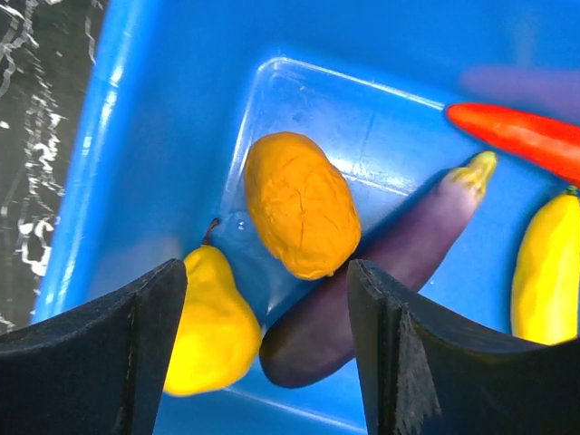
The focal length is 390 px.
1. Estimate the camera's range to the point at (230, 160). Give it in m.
0.267 metres
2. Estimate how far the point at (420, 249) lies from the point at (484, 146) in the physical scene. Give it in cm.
9.0 centimetres
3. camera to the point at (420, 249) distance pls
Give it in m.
0.235 metres
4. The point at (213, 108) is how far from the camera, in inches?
8.9 inches
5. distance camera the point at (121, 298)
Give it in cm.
10.0 centimetres
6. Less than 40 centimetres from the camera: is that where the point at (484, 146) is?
yes
